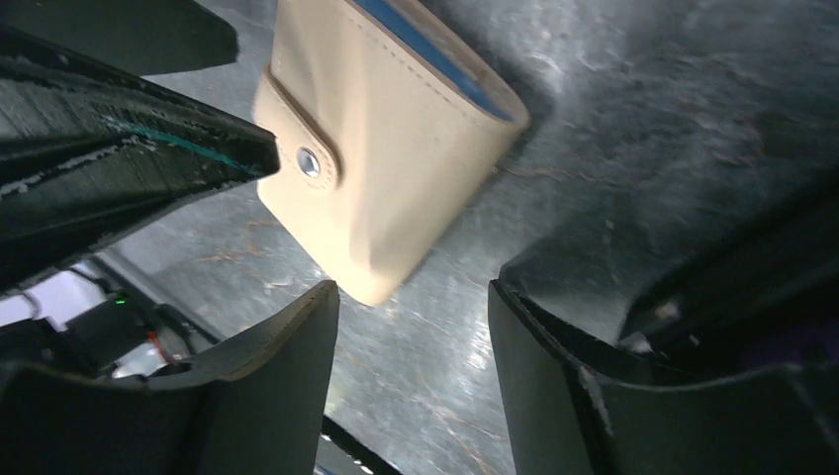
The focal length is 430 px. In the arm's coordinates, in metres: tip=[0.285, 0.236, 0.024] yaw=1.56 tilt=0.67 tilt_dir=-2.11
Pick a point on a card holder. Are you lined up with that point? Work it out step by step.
Card holder: pixel (394, 118)
Where the gripper would land if lowered straight down: (442, 262)
Gap right in the picture ≈ -0.004 m
Gap up in the picture ≈ 0.060 m
Picture right, in the arm's axes = (cos(yaw), sin(yaw)) = (cos(1.56), sin(1.56)) = (0.011, 1.000)
Picture up, in the arm's axes = (-sin(yaw), cos(yaw)) = (-1.000, 0.011)
Move = gap right * picture right + gap up * picture up = -0.004 * (0.011, 1.000) + 0.060 * (-1.000, 0.011) = (-0.060, -0.003) m
Goal = tip + move = (0.285, 0.236) + (-0.060, -0.003) = (0.225, 0.233) m
Length of the move = sqrt((-0.060)^2 + (-0.003)^2) = 0.060 m
Lined up (within 0.02 m)? 0.060 >= 0.02, so no
